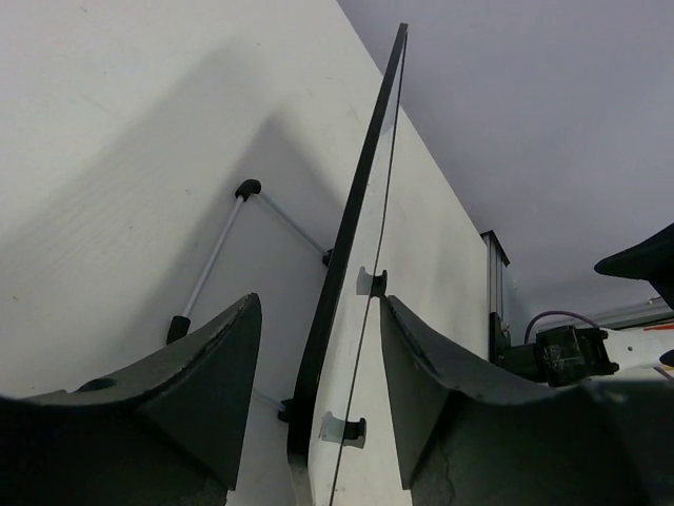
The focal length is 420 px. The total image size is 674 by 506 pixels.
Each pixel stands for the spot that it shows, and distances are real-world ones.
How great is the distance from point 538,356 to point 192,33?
603 mm

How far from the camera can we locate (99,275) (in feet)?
0.738

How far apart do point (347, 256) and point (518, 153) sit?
721mm

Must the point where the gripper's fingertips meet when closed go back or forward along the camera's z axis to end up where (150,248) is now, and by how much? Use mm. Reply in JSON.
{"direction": "forward", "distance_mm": 104}

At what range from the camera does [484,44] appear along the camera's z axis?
0.652 m

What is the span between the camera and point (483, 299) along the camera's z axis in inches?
28.49

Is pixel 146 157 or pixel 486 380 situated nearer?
pixel 486 380

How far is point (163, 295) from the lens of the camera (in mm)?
251

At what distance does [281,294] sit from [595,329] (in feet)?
1.602

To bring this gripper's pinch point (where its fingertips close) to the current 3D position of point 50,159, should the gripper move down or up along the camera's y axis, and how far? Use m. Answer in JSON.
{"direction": "up", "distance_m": 0.070}

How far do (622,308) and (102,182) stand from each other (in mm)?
993

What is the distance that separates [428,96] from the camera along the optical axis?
2.383 ft

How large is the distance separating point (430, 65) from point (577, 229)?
0.433 m

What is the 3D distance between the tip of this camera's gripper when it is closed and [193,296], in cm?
14.4

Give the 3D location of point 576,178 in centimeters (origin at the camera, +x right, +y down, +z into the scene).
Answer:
(44.1, -14.4, 74.9)

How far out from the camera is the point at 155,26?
0.315m

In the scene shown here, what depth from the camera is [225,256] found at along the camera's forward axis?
299mm

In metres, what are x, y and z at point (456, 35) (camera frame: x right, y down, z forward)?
(0.194, -0.354, 0.654)

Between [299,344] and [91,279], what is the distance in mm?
161

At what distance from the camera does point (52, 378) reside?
19.3 centimetres

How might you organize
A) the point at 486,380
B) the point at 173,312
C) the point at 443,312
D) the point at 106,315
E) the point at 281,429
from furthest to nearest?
the point at 443,312 → the point at 281,429 → the point at 173,312 → the point at 106,315 → the point at 486,380

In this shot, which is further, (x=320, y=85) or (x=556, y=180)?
(x=556, y=180)

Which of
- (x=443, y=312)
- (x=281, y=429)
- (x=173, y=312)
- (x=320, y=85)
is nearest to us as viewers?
(x=173, y=312)

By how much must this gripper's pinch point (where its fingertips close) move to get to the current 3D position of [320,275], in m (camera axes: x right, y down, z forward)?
(-0.008, -0.001, 0.231)

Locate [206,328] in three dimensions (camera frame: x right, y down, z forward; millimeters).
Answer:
(-34, 19, 111)

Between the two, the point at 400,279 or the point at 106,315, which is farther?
the point at 400,279

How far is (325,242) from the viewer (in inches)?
15.82
